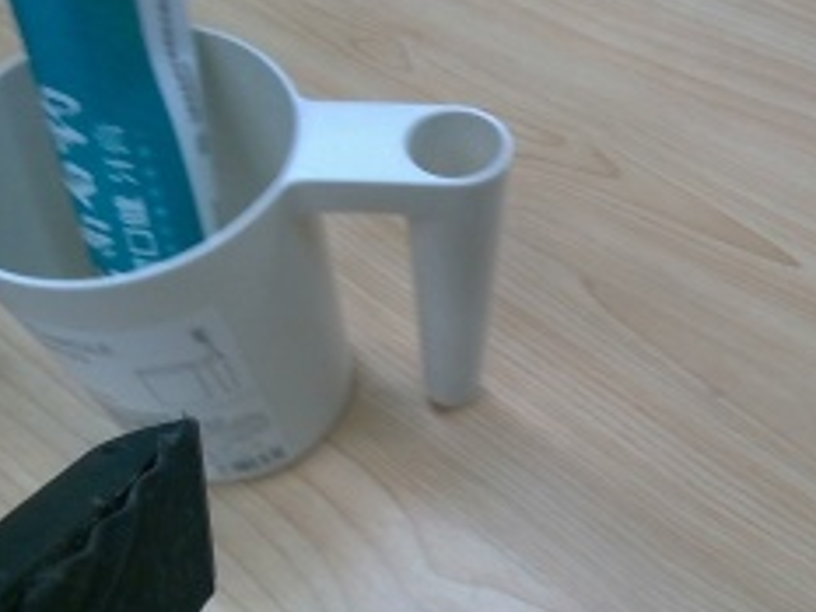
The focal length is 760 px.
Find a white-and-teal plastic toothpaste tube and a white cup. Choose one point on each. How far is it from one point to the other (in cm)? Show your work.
White-and-teal plastic toothpaste tube: at (106, 29), depth: about 14.1 cm
White cup: at (204, 337), depth: about 15.6 cm
Gap in the image plane: about 5.8 cm
Depth gap = 15.6 - 14.1 = 1.5 cm
Straight-line distance = sqrt(gap in the image plane^2 + depth gap^2) = sqrt(5.8^2 + 1.5^2) = 6.0 cm
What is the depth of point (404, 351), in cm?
24.4
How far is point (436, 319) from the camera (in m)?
0.192
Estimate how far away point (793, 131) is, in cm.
29.8
